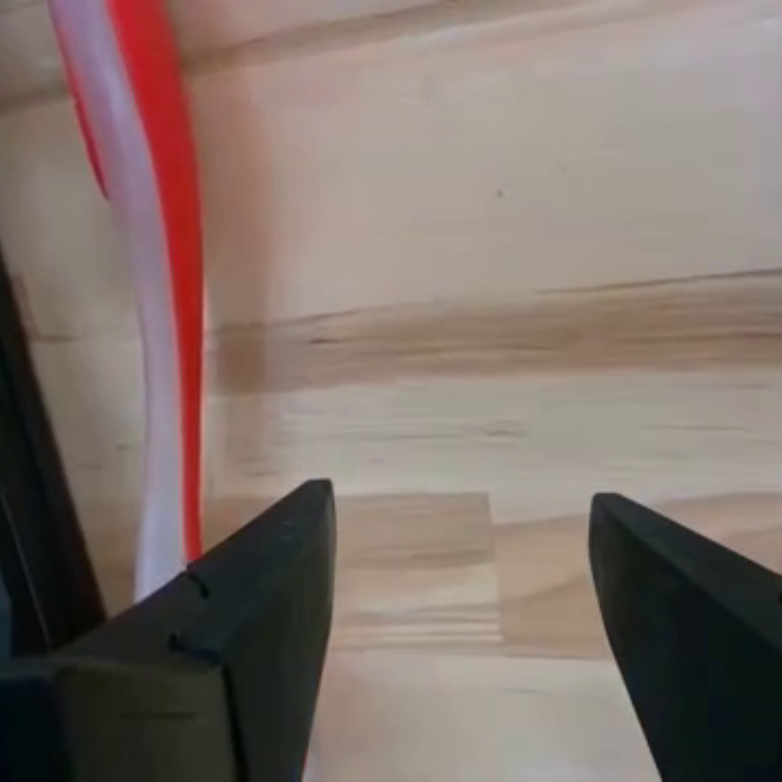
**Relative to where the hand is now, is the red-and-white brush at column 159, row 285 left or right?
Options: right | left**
left

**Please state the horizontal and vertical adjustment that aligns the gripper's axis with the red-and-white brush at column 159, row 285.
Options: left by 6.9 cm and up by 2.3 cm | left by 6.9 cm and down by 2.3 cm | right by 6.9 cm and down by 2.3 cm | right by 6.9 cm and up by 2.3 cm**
left by 6.9 cm and up by 2.3 cm

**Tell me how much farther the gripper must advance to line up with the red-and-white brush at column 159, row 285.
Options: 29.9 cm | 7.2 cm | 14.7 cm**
7.2 cm

